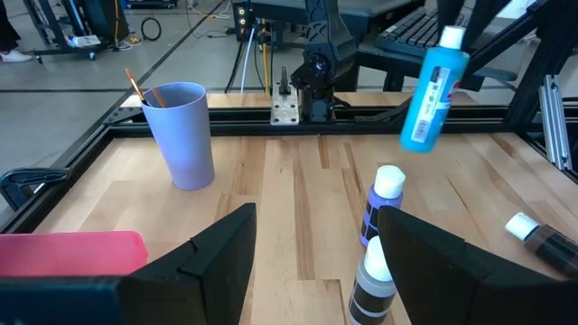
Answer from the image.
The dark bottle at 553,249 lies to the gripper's right.
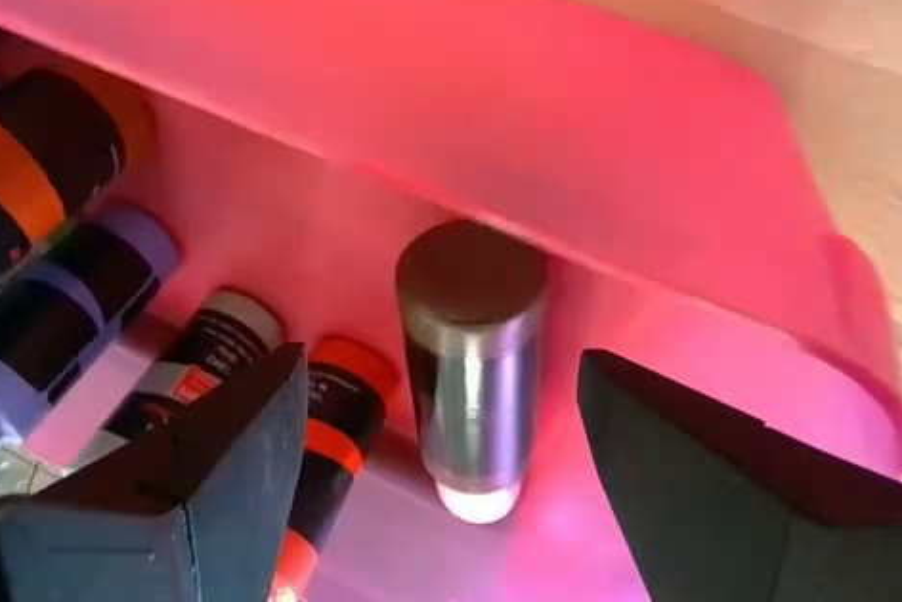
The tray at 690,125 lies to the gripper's right.
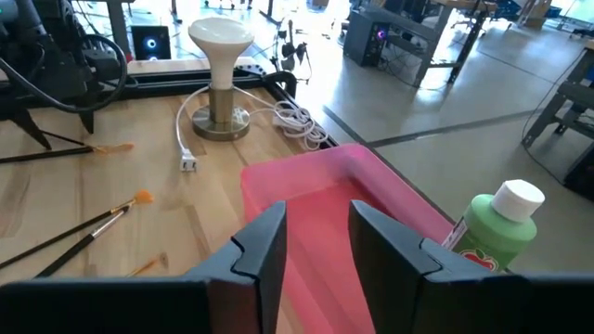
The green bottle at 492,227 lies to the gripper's right.
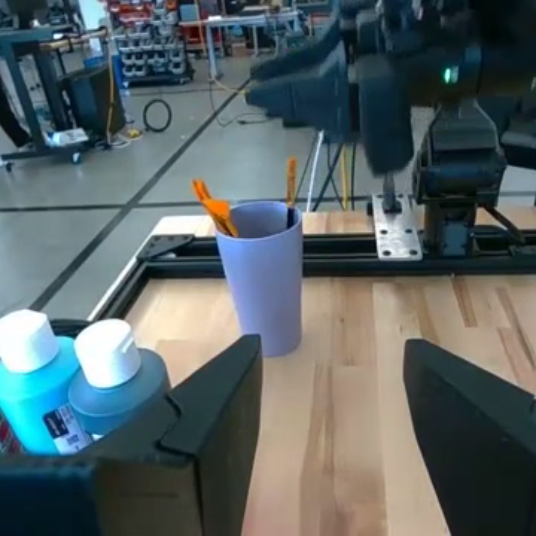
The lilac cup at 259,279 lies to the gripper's left.
